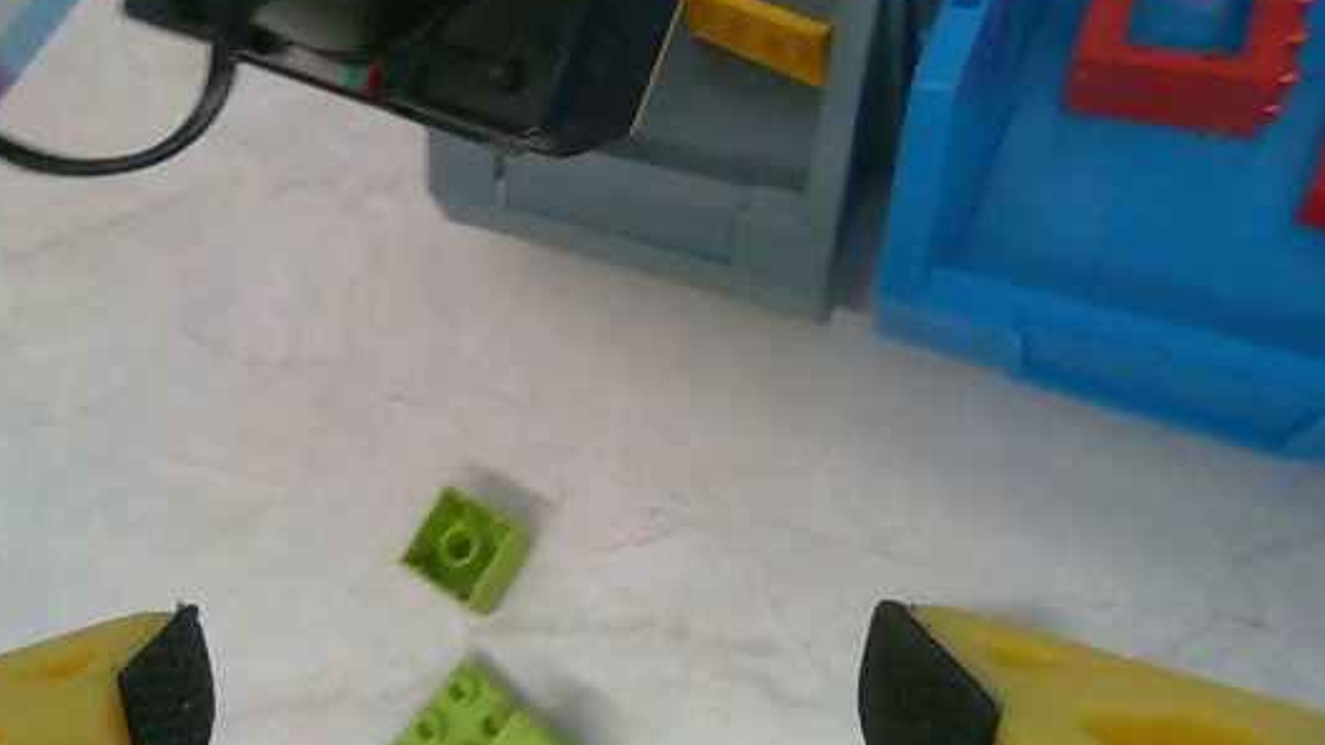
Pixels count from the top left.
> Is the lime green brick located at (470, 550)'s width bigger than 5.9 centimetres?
No.
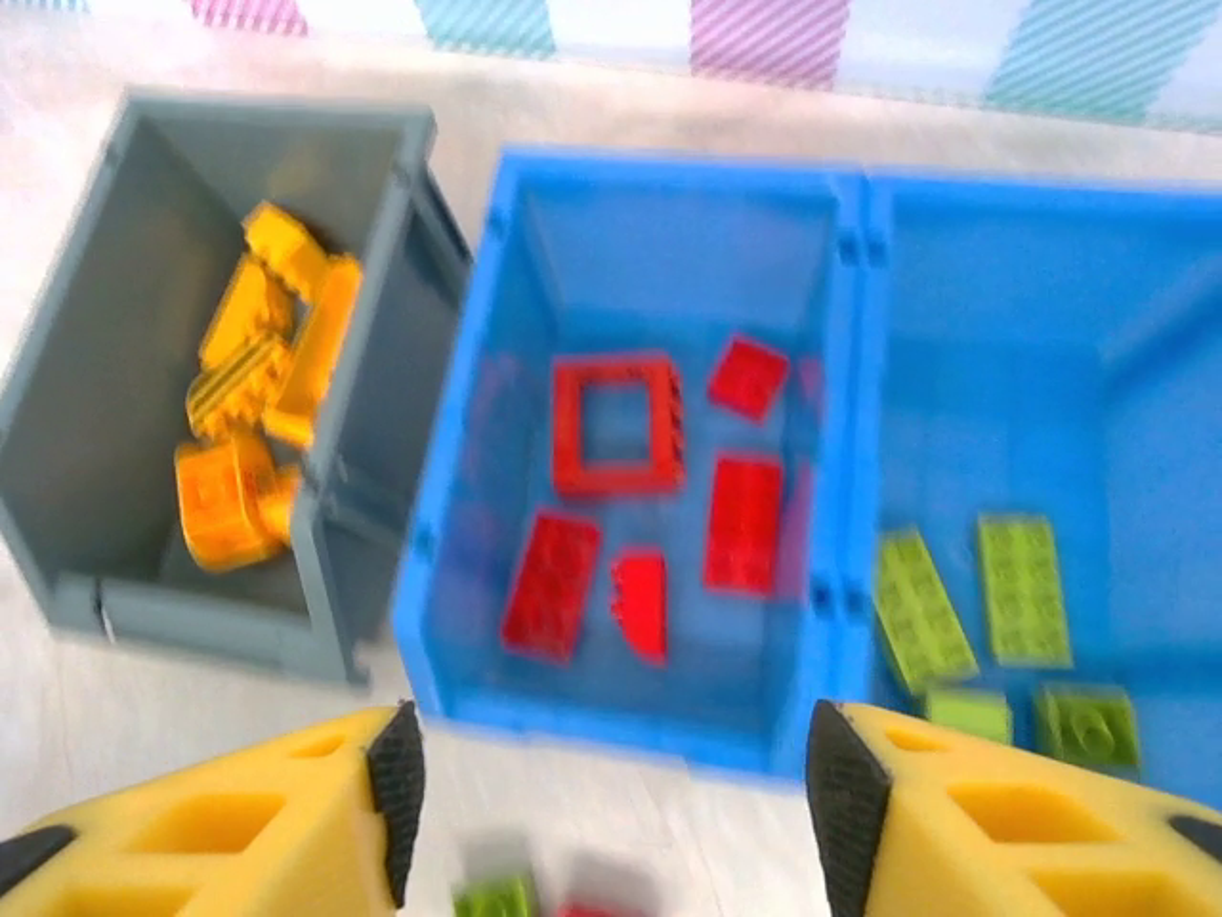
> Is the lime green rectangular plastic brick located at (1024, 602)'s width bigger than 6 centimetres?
No.
